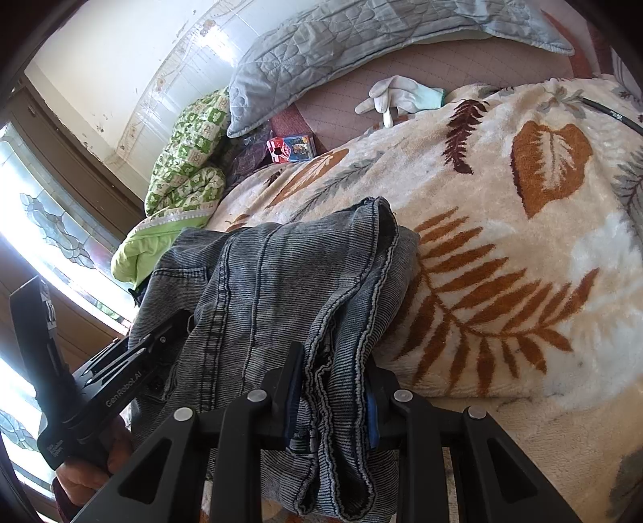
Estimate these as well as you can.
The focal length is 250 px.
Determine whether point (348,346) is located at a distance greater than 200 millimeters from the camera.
No.
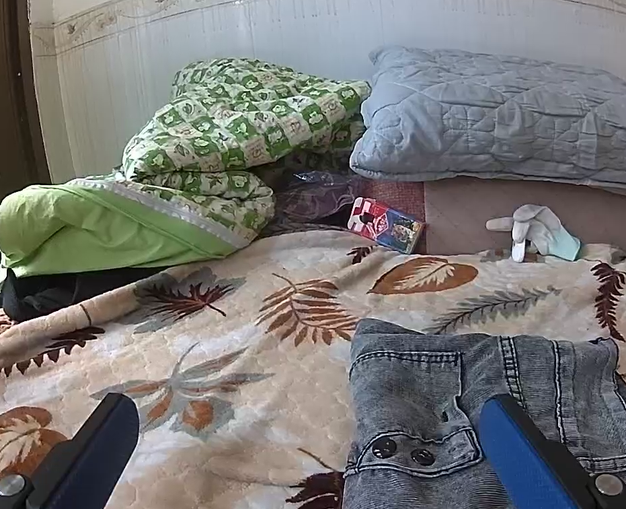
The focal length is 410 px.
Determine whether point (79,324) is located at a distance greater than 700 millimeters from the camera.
No.
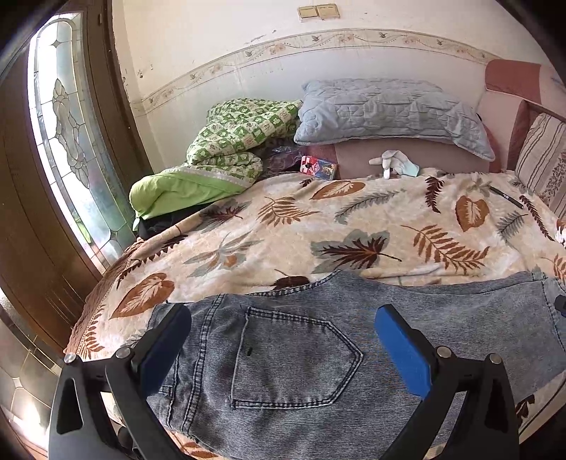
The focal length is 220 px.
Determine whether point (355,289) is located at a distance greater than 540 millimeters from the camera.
No.
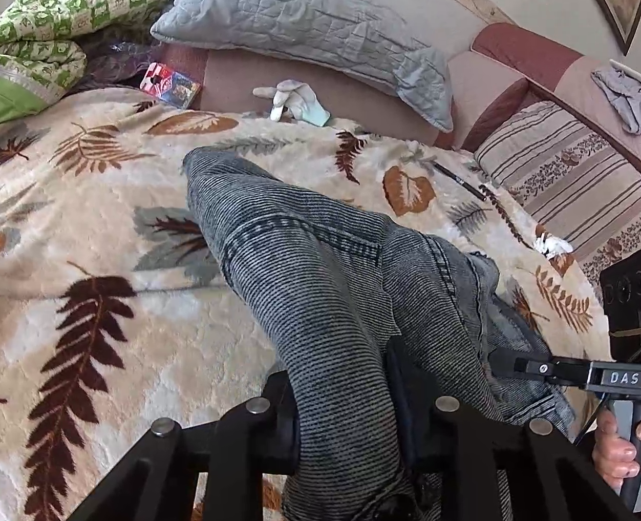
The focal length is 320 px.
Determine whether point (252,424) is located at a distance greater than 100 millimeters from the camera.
No.
